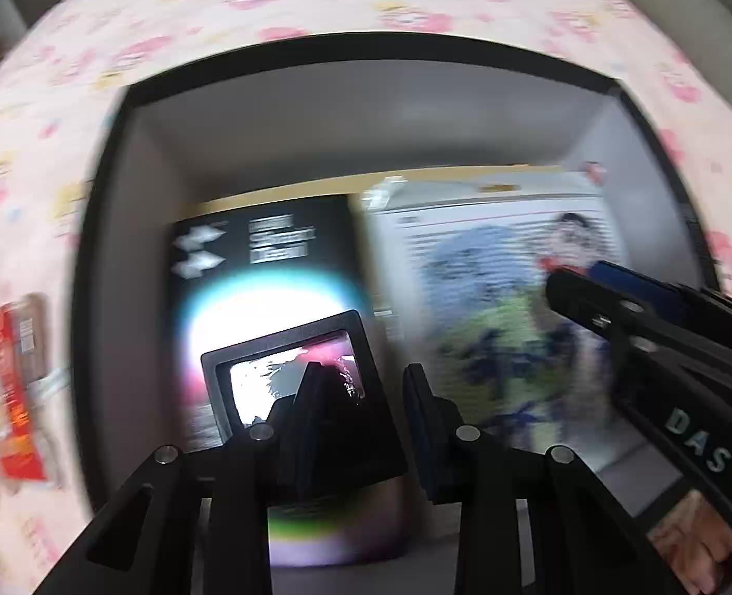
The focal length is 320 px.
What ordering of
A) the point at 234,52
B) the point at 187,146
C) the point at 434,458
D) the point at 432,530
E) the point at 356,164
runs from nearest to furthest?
the point at 434,458
the point at 234,52
the point at 432,530
the point at 187,146
the point at 356,164

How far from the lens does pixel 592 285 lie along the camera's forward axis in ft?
0.318

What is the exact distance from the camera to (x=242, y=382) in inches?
4.62

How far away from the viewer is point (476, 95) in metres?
0.144

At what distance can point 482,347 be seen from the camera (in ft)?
0.467

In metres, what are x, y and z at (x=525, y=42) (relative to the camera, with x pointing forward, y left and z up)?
(0.242, -0.186, 0.291)

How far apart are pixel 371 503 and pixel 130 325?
126 millimetres

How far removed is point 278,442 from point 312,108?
0.490 feet

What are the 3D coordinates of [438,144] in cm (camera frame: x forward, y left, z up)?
(18.3, -4.6, 9.7)

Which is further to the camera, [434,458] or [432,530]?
[432,530]

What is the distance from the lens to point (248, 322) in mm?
134

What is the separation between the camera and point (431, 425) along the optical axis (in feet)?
0.270

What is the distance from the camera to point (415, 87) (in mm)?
136

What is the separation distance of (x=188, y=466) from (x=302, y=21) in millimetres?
358

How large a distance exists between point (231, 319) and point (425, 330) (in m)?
0.088

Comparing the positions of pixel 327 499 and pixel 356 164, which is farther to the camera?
pixel 356 164

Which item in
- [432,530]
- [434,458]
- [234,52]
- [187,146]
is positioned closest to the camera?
[434,458]

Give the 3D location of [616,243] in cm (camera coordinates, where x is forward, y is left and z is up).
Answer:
(16.0, -16.5, 3.4)

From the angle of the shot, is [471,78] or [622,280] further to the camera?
[471,78]

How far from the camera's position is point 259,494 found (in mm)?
57

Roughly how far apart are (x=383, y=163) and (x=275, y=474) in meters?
0.185

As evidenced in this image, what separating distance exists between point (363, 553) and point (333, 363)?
9.3 centimetres

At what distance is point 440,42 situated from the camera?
11.0cm
